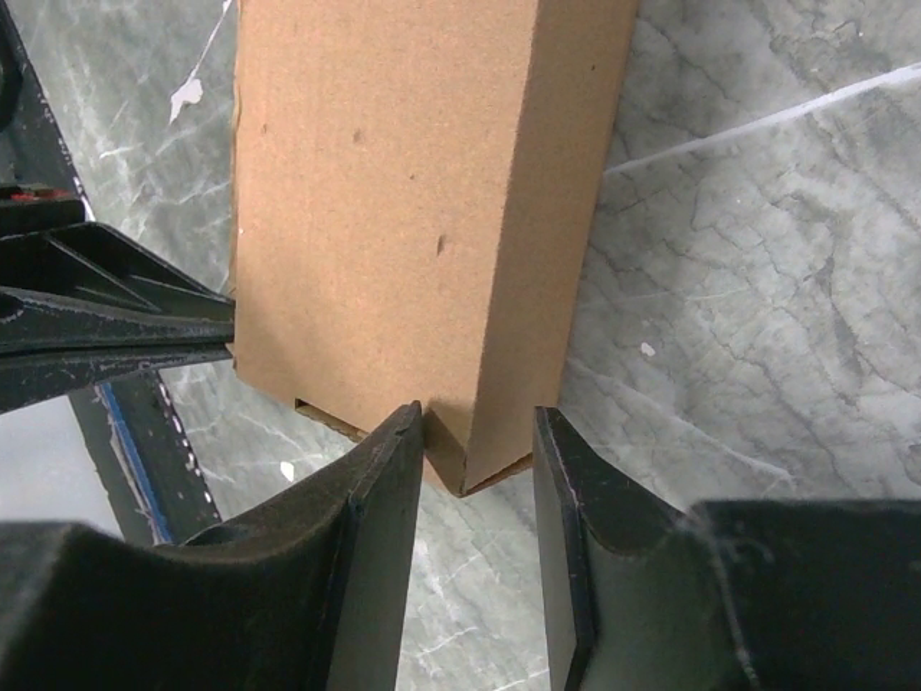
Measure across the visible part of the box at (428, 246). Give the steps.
Real size ~ 9.9 cm
Opposite edges: (237, 244), (585, 248)
Size in pixels = sqrt((585 - 237)**2 + (248 - 244)**2) = 348 px
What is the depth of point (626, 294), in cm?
16.9
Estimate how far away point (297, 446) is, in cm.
27.0
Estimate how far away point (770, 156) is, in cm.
14.3
